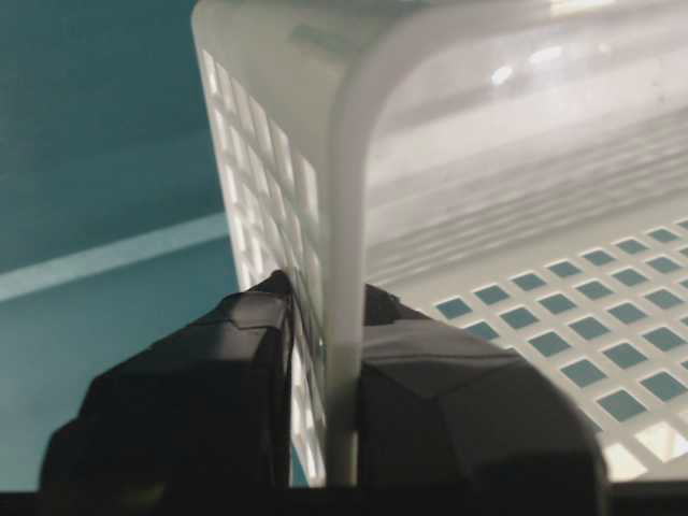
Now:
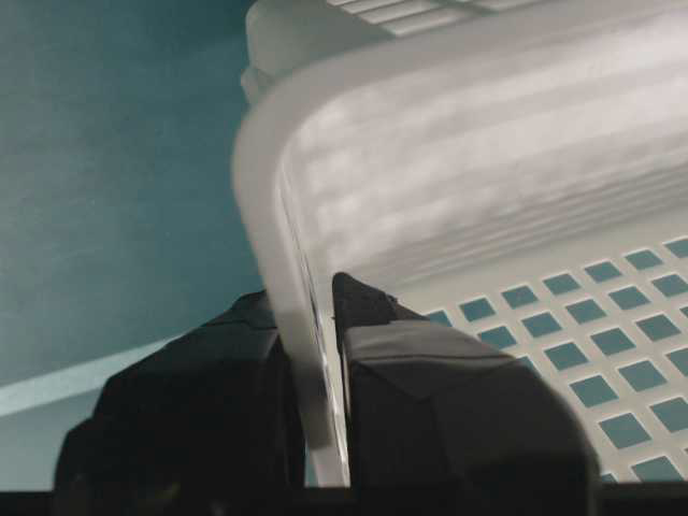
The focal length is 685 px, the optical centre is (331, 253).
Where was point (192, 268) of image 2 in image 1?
[63, 192]
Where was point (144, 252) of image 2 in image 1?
[22, 177]
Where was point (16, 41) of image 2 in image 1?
out of view
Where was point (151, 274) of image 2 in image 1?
[27, 197]
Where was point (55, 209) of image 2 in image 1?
out of view
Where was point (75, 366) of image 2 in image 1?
out of view
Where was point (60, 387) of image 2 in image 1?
out of view
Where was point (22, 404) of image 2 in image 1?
out of view
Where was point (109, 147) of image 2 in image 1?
out of view
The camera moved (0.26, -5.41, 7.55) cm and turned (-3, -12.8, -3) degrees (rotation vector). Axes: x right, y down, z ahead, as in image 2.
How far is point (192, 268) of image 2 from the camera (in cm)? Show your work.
In image 1: (63, 192)
Lens distortion: small
Without the rotation = (63, 192) rotated by (3, 12.8, 3) degrees = (231, 151)
Parallax in y = 151 - 268 = -117 px
Pixels from centre = 151 - 253 = -102 px
Depth = (focal length × move down - pixels from centre × move ahead) / parallax = (685 × (-5.41) - (-102) × 7.55) / (-117) = (-3705.85 - (-770.1)) / (-117) = -2935.75 / (-117) = 25.1 cm
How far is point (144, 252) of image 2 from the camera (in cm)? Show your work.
In image 1: (22, 177)
Lens distortion: small
Without the rotation = (22, 177) rotated by (3, 12.8, 3) degrees = (195, 136)
Parallax in y = 136 - 252 = -116 px
Pixels from centre = 136 - 253 = -117 px
Depth = (focal length × move down - pixels from centre × move ahead) / parallax = (685 × (-5.41) - (-117) × 7.55) / (-116) = (-3705.85 - (-883.35)) / (-116) = -2822.5 / (-116) = 24.3 cm
